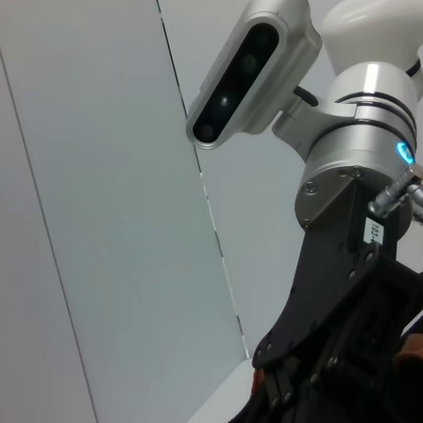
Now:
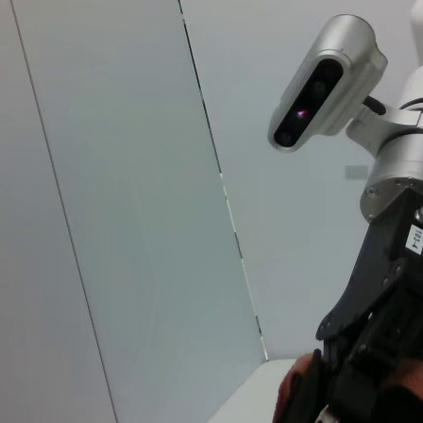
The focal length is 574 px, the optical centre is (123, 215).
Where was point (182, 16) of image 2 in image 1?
[160, 15]
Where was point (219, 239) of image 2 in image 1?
[199, 239]
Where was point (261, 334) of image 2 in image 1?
[242, 333]
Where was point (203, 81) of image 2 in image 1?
[182, 81]
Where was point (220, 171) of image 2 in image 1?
[200, 170]
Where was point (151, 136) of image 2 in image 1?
[130, 136]
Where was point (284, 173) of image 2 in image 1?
[263, 172]
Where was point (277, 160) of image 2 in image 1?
[256, 159]
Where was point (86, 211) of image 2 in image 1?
[65, 212]
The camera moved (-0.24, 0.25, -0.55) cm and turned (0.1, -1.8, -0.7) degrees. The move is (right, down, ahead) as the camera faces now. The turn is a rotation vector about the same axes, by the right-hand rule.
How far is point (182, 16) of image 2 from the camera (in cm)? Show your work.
Match in image 1: (160, 15)
Lens distortion: small
With the camera's turn undone = (160, 15) rotated by (-0.1, 1.8, 0.7) degrees = (181, 16)
Parallax in x = 181 - 182 = -1 px, too small to triangulate
Depth by eye ~ 90.6 cm
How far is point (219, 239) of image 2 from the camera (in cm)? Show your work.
Match in image 1: (199, 239)
Lens distortion: small
With the camera's turn undone = (199, 239) rotated by (-0.1, 1.8, 0.7) degrees = (217, 241)
Parallax in x = 217 - 219 = -2 px, too small to triangulate
Depth by eye ~ 87.5 cm
